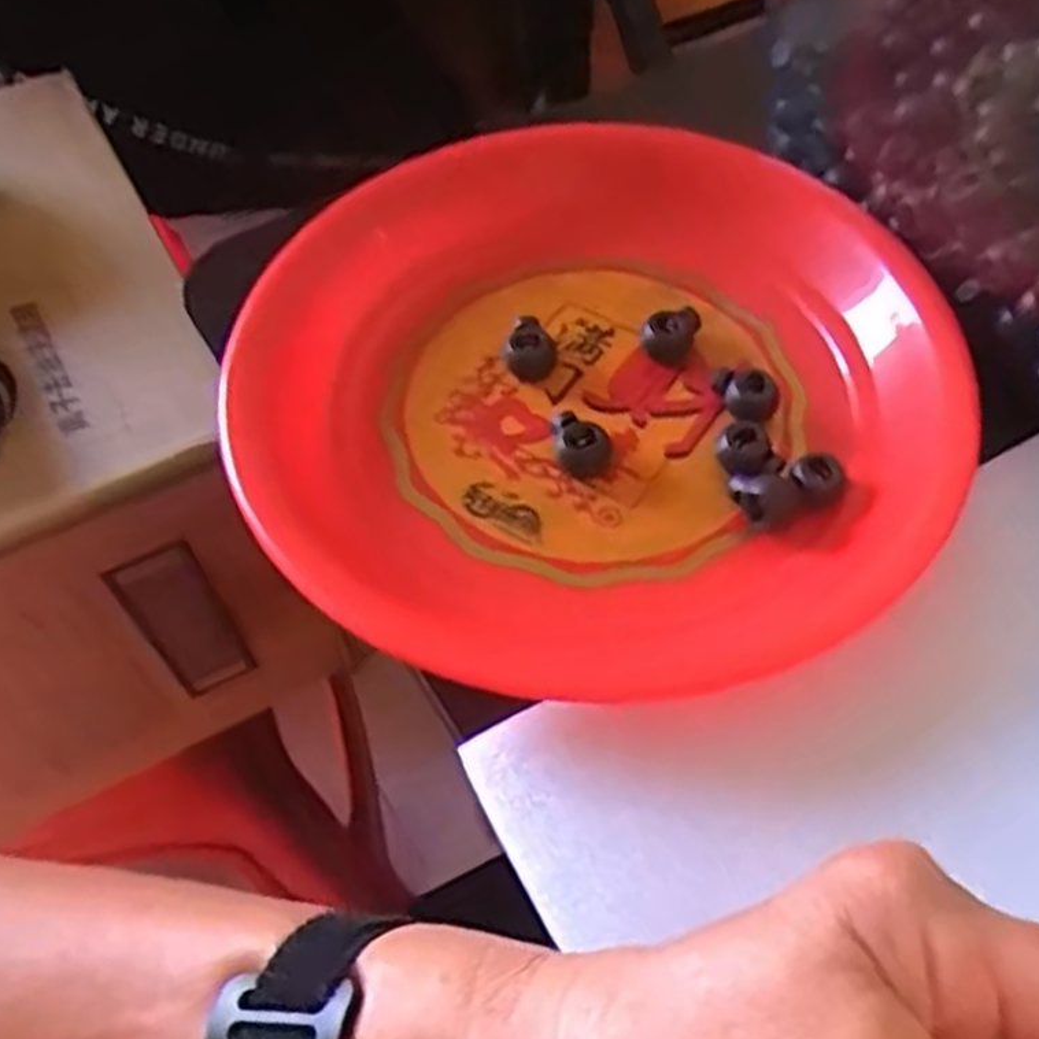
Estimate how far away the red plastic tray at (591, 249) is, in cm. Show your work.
Edges: (216, 411), (980, 411)
Actual size ~ 25.1 cm
Apparent size = 980 - 216 = 764 px
Focal length ~ 1090 px
Distance = focal length * actual size / apparent size = 1090 * 25.1 / 764 = 35.8 cm
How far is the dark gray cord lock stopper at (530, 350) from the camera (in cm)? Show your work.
Edges: (530, 315), (530, 383)
Actual size ~ 2.3 cm
Apparent size = 383 - 315 = 68 px
Distance = focal length * actual size / apparent size = 1090 * 2.3 / 68 = 36.9 cm
